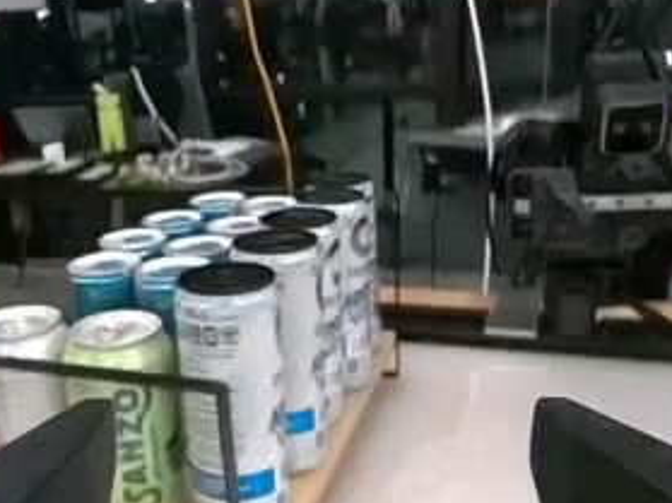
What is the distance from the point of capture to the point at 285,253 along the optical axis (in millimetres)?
466

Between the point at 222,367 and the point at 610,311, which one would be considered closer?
the point at 222,367

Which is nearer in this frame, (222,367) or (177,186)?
(222,367)

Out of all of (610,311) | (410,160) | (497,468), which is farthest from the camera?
(410,160)

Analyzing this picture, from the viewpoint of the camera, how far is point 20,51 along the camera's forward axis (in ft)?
10.815

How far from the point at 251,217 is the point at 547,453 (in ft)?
1.784

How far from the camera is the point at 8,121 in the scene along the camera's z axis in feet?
9.053

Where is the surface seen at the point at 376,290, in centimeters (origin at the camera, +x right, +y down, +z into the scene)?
(3.2, 3.3, 65.8)

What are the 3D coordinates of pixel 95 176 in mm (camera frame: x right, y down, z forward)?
(-710, -219, 2242)

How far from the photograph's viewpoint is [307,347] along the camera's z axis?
1.583ft

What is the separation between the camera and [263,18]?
349.1 centimetres

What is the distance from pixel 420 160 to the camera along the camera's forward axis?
1.358m

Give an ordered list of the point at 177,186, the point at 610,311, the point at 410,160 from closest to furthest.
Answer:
the point at 610,311 → the point at 410,160 → the point at 177,186

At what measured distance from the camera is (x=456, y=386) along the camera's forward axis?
0.728 metres

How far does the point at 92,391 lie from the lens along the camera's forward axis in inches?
16.54

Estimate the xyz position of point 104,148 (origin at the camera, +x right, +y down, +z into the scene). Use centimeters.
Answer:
(-75.7, -33.7, 249.5)

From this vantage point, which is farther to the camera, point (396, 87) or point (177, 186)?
point (396, 87)

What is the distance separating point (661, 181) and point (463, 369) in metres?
0.253

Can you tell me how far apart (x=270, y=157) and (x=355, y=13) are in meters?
1.117

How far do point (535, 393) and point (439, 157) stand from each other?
680 millimetres

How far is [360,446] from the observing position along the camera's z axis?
2.048 ft

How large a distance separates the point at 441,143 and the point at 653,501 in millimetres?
1258

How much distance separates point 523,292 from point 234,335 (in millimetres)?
573
